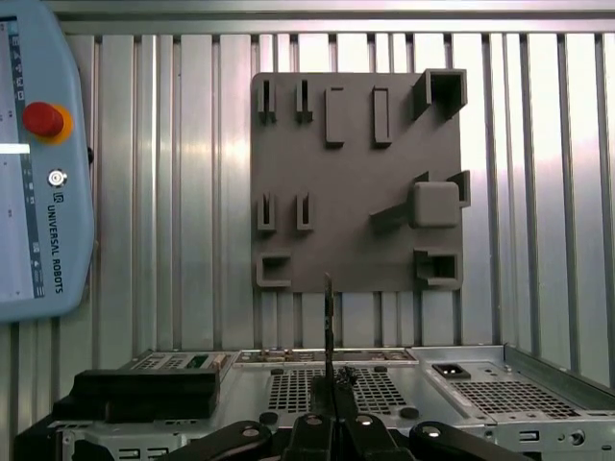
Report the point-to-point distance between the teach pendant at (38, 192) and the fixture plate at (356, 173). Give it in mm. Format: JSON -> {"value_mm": 294}
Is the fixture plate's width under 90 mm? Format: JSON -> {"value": false}
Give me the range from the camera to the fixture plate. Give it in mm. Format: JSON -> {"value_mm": 374}
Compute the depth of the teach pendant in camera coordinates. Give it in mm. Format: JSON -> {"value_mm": 340}
